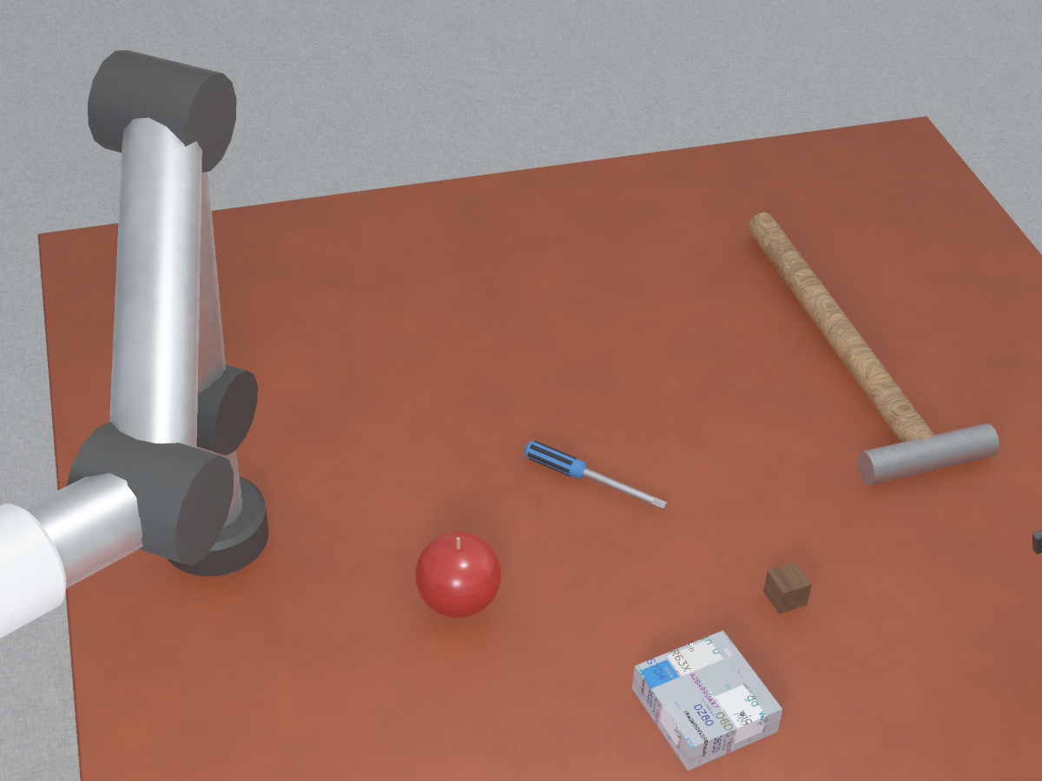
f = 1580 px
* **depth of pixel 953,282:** 142.7 centimeters
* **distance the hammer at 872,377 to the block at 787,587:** 24.7 centimeters
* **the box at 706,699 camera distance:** 104.6 centimeters
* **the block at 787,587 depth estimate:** 112.5 centimeters
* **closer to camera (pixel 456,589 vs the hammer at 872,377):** pixel 456,589
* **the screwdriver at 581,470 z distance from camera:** 122.2 centimeters
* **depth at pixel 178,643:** 110.2 centimeters
